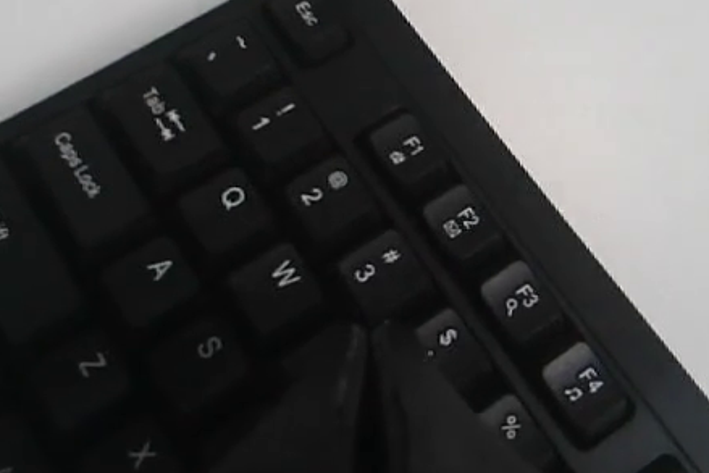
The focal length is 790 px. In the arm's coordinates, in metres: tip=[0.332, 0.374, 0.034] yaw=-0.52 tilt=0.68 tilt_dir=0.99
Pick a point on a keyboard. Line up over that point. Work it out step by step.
Keyboard: at (84, 251)
Going straight down, the gripper lands at: (348, 434)
Offset right in the picture ≈ -0.052 m
Offset up in the picture ≈ 0.032 m
Picture right, in the arm's axes = (cos(yaw), sin(yaw)) = (cos(-0.52), sin(-0.52)) = (0.868, -0.497)
Picture up, in the arm's axes = (-sin(yaw), cos(yaw)) = (0.497, 0.868)
Move = offset right × picture right + offset up × picture up = -0.052 × (0.868, -0.497) + 0.032 × (0.497, 0.868) = (-0.029, 0.054) m
New position = tip + move = (0.332, 0.374) + (-0.029, 0.054) = (0.303, 0.428) m
Distance to move = √((-0.029)² + 0.054²) = 0.061 m
Lined up to begin with (within 0.02 m)? 0.061 ≥ 0.02, so no
